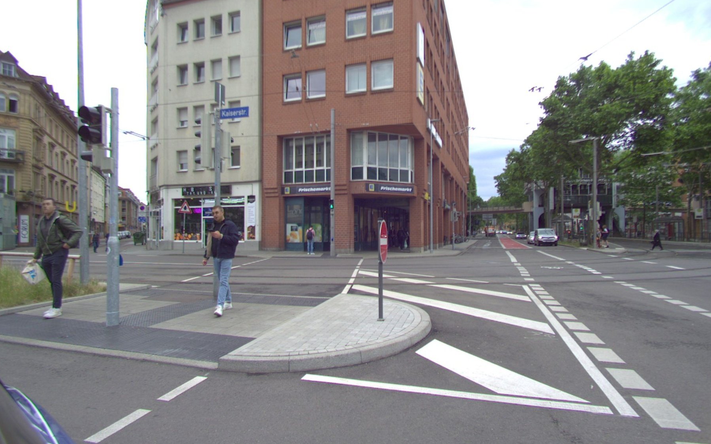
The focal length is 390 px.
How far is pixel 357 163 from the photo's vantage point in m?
24.3

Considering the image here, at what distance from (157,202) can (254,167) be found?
932cm

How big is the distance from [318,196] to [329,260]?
5.61m

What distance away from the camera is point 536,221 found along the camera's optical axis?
72.1m

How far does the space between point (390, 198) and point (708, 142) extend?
33320mm

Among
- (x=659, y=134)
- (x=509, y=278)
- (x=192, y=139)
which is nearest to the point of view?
(x=509, y=278)

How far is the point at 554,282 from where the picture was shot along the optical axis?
10.5 meters

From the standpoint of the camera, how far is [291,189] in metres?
25.2

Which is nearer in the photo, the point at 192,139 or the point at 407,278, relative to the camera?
the point at 407,278

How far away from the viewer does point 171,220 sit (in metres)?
27.8

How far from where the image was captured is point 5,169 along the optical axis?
119 feet

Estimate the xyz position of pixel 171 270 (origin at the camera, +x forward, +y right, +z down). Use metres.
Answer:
(14.80, -6.92, 1.79)

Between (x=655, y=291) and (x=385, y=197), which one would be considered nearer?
(x=655, y=291)

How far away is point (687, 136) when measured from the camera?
36.4 metres

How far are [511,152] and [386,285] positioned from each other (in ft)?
186

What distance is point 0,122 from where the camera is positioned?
3615 cm

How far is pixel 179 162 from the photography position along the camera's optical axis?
91.5 feet

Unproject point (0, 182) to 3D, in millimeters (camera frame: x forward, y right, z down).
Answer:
(41711, -37636, -4034)

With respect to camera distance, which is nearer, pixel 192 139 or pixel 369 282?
pixel 369 282

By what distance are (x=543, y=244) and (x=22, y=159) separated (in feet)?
166

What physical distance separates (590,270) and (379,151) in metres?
14.2

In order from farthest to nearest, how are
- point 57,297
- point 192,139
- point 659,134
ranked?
point 659,134, point 192,139, point 57,297

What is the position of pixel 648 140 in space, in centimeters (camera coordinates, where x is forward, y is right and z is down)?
(3055, 2266, -615)
